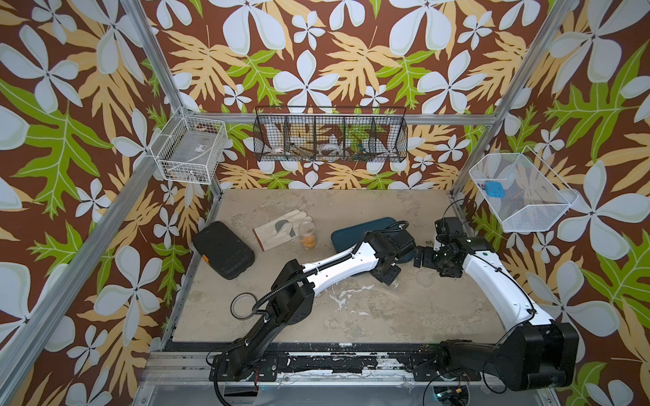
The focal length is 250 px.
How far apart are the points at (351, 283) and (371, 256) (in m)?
0.391
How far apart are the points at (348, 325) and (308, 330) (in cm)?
13.4
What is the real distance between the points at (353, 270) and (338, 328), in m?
0.372
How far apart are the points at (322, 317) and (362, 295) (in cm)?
16.6
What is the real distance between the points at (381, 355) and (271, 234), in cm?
61.2
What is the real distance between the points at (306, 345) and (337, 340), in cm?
10.4
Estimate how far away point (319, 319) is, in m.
0.851
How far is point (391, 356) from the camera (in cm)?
78.5
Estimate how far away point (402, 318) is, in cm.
85.7
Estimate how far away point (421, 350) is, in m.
0.814
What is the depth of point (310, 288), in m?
0.506
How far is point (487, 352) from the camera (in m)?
0.524
